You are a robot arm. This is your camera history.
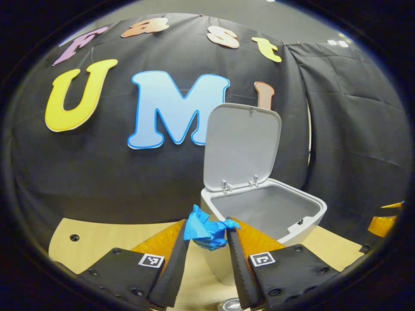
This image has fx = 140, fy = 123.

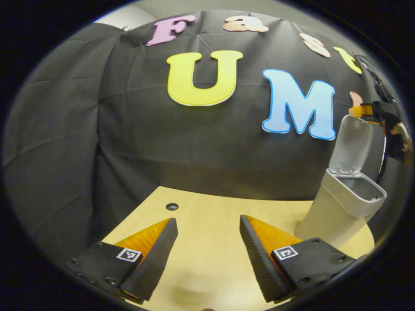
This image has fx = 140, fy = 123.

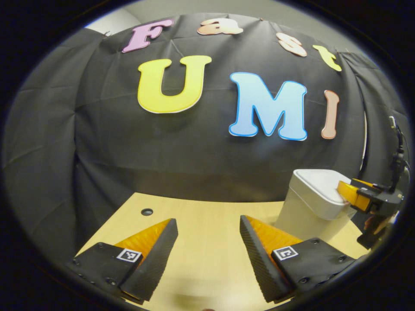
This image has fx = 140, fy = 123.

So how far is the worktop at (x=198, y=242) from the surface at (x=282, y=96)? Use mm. 765
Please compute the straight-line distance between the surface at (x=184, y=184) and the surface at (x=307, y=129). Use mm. 666
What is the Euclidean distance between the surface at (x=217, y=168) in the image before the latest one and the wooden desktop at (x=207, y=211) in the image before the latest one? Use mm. 222
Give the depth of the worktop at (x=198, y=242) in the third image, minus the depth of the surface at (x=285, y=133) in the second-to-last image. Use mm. -113
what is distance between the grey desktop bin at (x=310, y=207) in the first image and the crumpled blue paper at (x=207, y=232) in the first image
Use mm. 270
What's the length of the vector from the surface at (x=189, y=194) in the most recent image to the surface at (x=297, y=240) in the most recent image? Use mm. 613
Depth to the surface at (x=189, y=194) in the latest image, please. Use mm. 647
